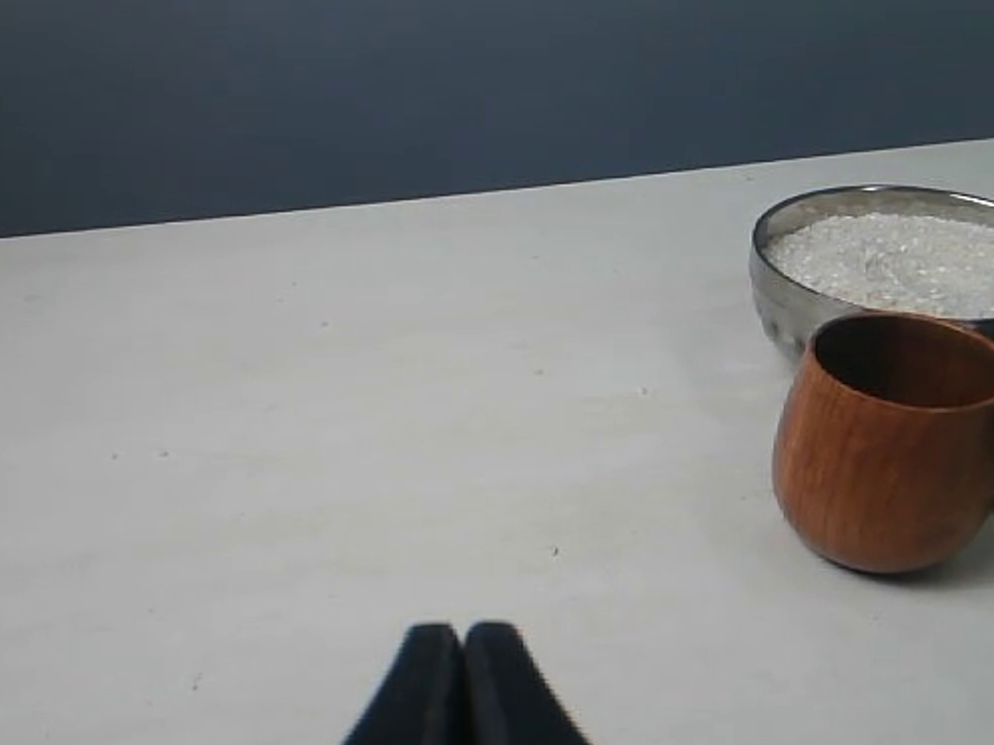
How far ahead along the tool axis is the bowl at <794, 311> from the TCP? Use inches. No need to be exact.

12 inches

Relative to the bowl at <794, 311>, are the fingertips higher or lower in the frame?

lower

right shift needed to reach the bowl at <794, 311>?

yes

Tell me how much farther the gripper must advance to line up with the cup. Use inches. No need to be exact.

8 inches

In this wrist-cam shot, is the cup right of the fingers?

yes

